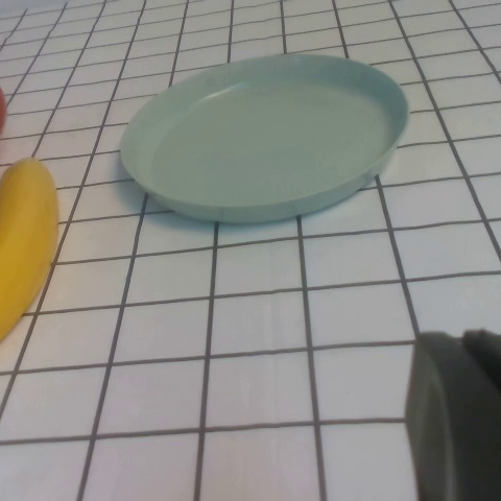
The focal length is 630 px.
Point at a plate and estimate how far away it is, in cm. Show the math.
Pixel: (270, 138)
Opposite edges: (123, 161), (407, 117)
Size in the image = √((407 − 123)² + (161 − 117)²) = 287 px
True size ≈ 20.6 cm
Distance from the camera = focal length × true size ÷ size in the image = 630 × 20.6 ÷ 287 = 45.2 cm
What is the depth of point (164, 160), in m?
0.49
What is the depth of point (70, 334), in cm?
36.0
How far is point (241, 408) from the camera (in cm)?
30.1
